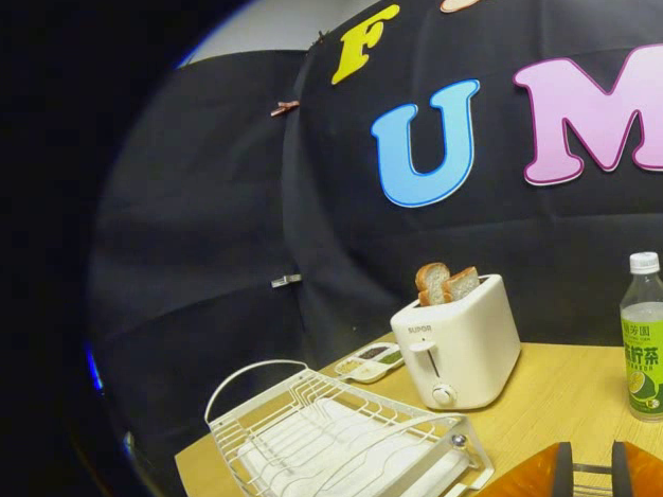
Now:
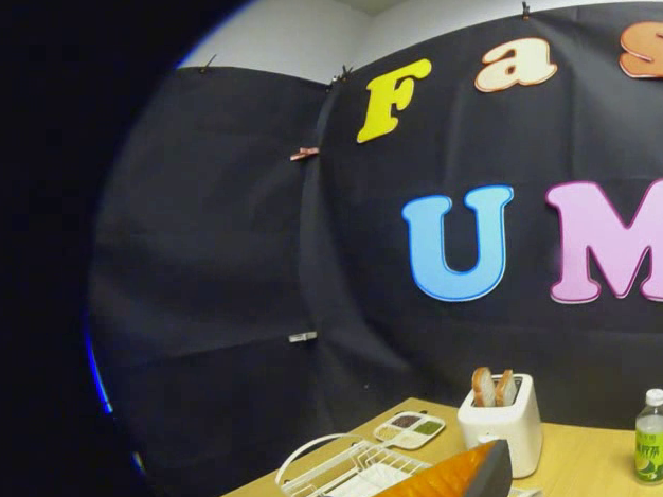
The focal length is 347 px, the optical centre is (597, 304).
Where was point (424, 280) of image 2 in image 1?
[392, 190]
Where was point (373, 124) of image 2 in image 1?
[346, 65]
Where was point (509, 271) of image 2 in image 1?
[479, 161]
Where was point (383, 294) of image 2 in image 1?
[361, 221]
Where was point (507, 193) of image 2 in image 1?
[473, 85]
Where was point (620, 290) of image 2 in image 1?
[607, 162]
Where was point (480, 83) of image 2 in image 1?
[445, 7]
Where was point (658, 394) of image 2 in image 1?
[647, 257]
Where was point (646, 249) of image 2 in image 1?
[634, 114]
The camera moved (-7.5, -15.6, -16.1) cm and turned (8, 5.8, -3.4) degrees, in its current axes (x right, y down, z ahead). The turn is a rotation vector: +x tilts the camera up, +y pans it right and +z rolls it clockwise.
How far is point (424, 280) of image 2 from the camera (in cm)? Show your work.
Match in image 1: (392, 190)
Lens distortion: too large to triangulate
Depth by eye ≈ 80.5 cm
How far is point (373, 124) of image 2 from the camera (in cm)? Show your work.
Match in image 1: (346, 65)
Lens distortion: too large to triangulate
Depth by eye ≈ 76.7 cm
